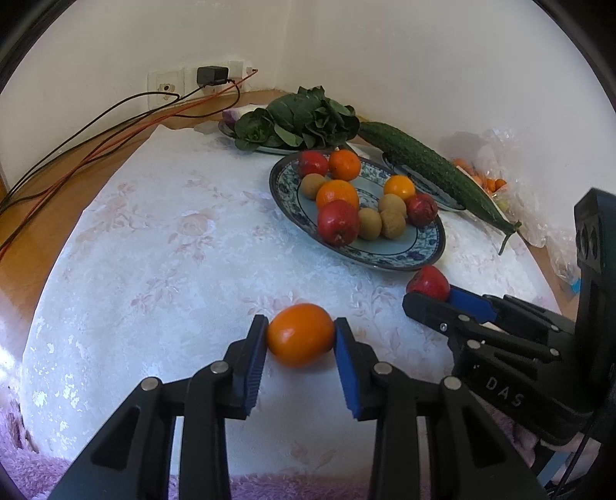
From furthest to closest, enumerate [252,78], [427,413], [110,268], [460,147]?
[252,78]
[460,147]
[110,268]
[427,413]

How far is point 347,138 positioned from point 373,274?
0.653 feet

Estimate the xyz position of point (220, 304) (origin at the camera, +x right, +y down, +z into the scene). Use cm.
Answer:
(-4.5, 2.5, 13.2)

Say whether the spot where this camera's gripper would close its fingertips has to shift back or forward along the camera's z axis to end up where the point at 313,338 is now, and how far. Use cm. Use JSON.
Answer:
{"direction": "back", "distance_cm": 2.9}

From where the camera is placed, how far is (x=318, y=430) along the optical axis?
9.7 centimetres

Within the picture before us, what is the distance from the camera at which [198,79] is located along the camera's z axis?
1.203 ft

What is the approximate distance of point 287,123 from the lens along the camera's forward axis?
23.9 centimetres

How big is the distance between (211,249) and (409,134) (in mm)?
573

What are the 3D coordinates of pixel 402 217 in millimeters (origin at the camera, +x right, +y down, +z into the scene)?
(87, -38, 181)

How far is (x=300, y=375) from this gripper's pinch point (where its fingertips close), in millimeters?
30

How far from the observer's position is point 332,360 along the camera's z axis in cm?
12.4

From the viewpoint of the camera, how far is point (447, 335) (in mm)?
110

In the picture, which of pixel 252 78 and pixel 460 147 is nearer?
pixel 460 147

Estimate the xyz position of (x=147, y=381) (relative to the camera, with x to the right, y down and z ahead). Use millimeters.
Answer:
(-53, 42, 63)

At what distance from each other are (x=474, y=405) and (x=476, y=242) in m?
0.272

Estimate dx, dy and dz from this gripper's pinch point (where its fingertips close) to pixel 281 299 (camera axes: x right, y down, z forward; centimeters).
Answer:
(-1.0, -1.3, 1.2)

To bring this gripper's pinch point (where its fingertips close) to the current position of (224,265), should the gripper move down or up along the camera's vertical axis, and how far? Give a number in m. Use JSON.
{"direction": "up", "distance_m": 0.033}

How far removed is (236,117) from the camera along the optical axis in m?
0.242

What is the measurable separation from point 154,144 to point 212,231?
209mm

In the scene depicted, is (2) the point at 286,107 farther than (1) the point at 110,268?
Yes

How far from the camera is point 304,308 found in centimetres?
11.0

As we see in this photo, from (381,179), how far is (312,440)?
26.5cm

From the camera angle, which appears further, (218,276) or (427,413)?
(218,276)

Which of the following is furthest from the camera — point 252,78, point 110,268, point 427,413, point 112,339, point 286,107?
point 252,78

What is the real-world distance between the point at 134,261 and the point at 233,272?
0.074 meters

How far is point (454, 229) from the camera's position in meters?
0.245

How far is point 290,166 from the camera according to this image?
0.222m
